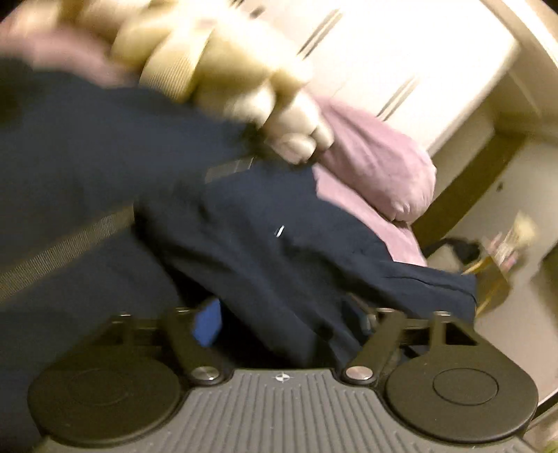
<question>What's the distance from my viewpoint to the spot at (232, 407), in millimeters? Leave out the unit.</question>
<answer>46</answer>
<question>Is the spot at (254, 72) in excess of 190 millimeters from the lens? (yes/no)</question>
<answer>yes</answer>
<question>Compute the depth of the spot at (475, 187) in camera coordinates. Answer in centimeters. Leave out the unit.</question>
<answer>253.7</answer>
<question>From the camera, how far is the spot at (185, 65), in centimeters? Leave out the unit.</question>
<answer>40.6</answer>
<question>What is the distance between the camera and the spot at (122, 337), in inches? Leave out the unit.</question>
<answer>2.8</answer>
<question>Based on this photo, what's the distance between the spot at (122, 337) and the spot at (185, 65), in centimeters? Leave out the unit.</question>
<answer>51.8</answer>
